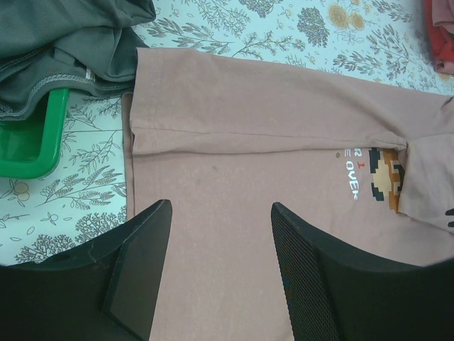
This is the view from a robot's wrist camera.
- Say whether the green tray located at 30,142 is left of the gripper.
= Yes.
- Say whether the cloth located at 234,136 is left of the gripper.
= No.
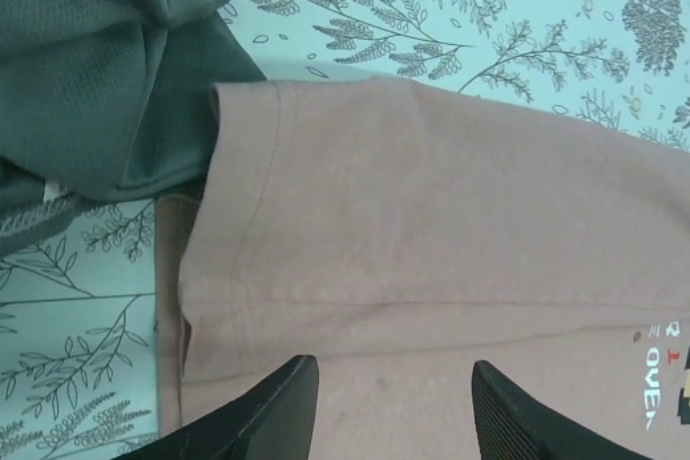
- Say whether the cloth located at 442,231 is left of the gripper.
= No.
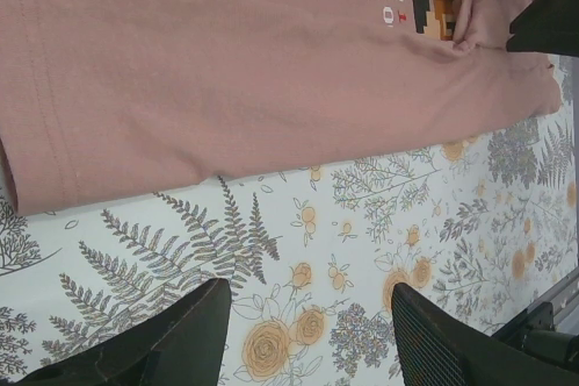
- Say whether the pink cloth located at 143,72 is left of the gripper.
= Yes.
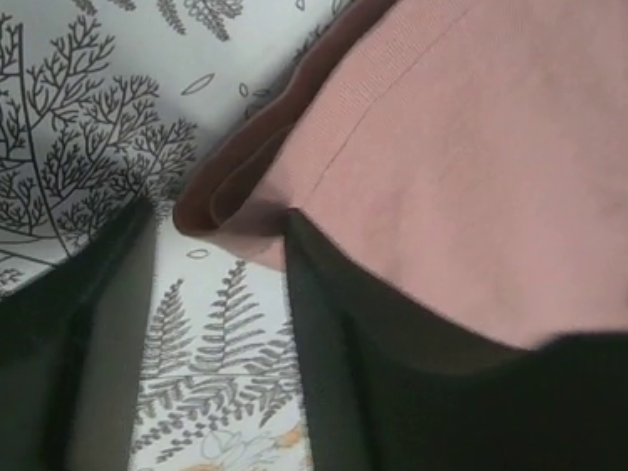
- Say whether the cloth located at 494,153 is left of the gripper.
= No.
